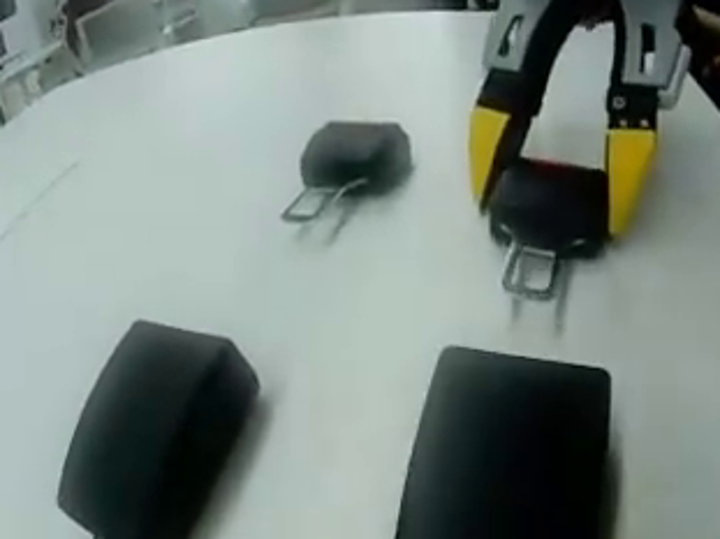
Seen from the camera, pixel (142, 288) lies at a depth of 24 centimetres.
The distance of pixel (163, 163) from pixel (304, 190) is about 15 centimetres.
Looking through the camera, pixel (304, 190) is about 28 centimetres away.
